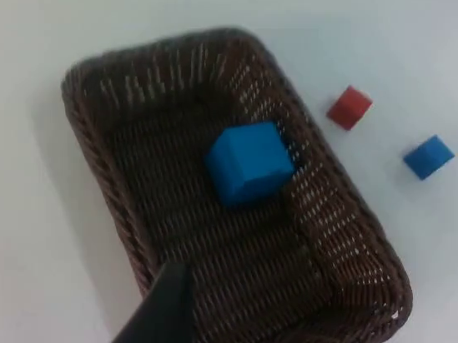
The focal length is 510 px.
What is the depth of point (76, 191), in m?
0.443
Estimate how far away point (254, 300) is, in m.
0.418
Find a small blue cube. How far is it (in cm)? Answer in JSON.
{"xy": [249, 164], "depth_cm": 41.5}
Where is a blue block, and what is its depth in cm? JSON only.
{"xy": [429, 157], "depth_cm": 51.2}
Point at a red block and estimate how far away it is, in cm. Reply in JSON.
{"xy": [353, 103], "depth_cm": 52.0}
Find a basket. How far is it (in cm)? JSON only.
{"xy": [299, 267], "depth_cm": 44.1}
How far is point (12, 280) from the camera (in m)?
0.397
